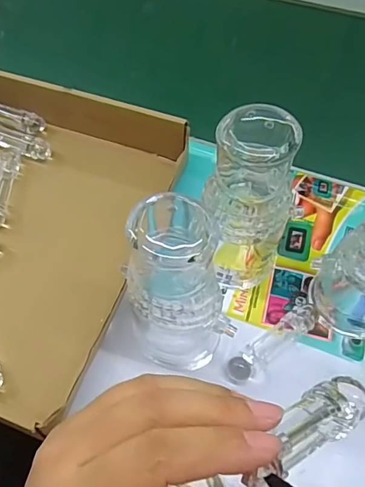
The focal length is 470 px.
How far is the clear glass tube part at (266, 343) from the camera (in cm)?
39.7
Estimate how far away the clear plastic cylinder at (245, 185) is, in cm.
37.5
